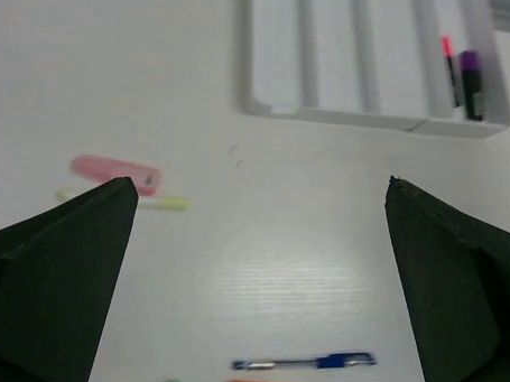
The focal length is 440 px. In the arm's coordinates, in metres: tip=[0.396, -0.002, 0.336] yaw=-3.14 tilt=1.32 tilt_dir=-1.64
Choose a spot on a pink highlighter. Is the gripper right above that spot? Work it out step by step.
Pink highlighter: at (94, 167)
Going straight down, the gripper lands at: (180, 286)
Offset right in the image ≈ -0.096 m
Offset up in the image ≈ 0.110 m
Image right, in the arm's axes = (cos(yaw), sin(yaw)) = (cos(-3.14), sin(-3.14)) = (-1.000, -0.002)
Image up, in the arm's axes = (-sin(yaw), cos(yaw)) = (0.002, -1.000)
Move = offset right × image right + offset up × image up = -0.096 × (-1.000, -0.002) + 0.110 × (0.002, -1.000) = (0.096, -0.110) m
New position = tip + move = (0.396, -0.002) + (0.096, -0.110) = (0.492, -0.112) m
Distance to move = √(0.096² + (-0.110)²) = 0.146 m
Lined up (within 0.02 m)? 0.146 ≥ 0.02, so no
